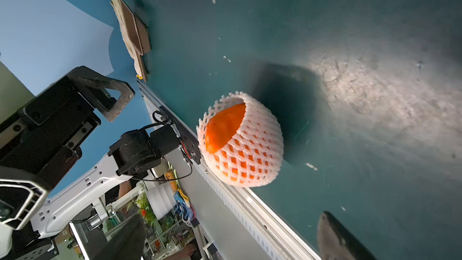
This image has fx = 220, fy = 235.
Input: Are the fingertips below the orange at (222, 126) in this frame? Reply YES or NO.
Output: YES.
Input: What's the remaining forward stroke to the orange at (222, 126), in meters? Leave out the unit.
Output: 0.113
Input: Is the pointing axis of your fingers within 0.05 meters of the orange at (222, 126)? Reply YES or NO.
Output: YES.
